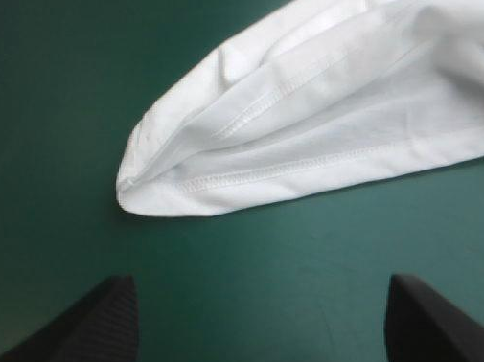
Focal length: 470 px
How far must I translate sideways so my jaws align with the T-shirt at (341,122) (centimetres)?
right: 4.2
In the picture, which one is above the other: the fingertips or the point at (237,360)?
the fingertips
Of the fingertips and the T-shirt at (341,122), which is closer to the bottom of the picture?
the fingertips
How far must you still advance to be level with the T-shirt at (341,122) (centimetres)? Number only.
14.0
